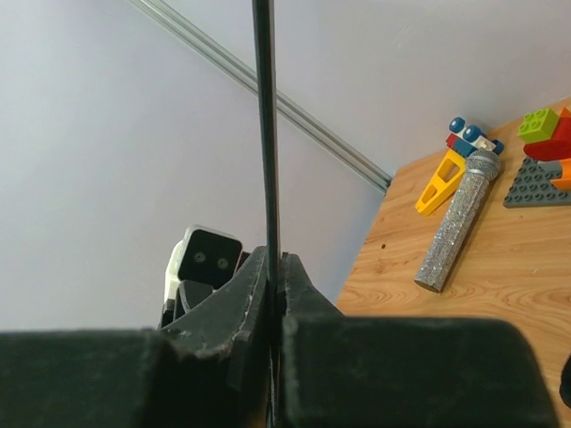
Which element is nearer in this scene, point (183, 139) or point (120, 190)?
point (120, 190)

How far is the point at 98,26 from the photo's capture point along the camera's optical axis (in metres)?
0.813

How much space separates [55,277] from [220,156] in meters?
0.384

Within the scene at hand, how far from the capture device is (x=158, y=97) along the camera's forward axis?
835 millimetres

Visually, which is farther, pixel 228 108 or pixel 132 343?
pixel 228 108

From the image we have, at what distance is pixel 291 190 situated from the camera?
0.909 m

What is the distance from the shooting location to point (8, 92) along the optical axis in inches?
28.99

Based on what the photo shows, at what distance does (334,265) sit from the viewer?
91.4 centimetres

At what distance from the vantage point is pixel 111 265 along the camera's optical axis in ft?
2.467

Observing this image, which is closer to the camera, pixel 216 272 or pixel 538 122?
pixel 216 272

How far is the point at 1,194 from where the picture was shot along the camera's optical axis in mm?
706

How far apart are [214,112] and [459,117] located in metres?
0.495

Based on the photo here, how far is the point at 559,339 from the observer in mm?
383

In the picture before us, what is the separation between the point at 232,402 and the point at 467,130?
2.206ft

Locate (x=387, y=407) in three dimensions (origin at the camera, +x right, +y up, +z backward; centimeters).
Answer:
(0.8, -1.4, -3.0)

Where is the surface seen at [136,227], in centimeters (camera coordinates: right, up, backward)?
(-28.5, -2.6, -77.9)

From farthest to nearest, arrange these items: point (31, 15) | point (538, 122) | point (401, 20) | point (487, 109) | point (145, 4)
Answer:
point (145, 4) > point (31, 15) > point (487, 109) > point (401, 20) > point (538, 122)

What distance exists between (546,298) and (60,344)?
0.494m

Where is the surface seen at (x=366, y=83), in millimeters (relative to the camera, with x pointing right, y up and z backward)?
(154, 248, -755)

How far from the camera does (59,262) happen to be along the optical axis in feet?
2.370

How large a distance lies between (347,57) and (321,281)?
46.7 cm

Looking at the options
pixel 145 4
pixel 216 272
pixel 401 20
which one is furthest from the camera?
pixel 145 4

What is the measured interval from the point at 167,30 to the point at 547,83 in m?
0.730
